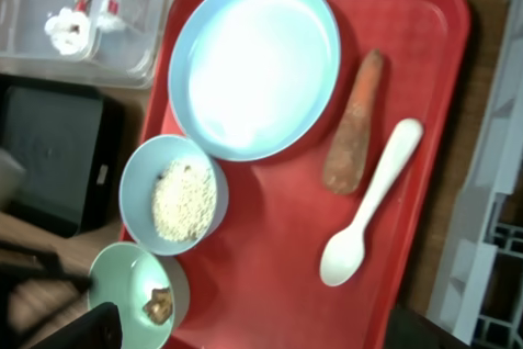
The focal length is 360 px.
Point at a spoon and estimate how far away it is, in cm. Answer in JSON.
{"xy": [366, 217], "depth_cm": 30.7}
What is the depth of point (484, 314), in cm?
27.4
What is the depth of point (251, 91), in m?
0.36
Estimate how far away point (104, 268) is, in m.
0.40
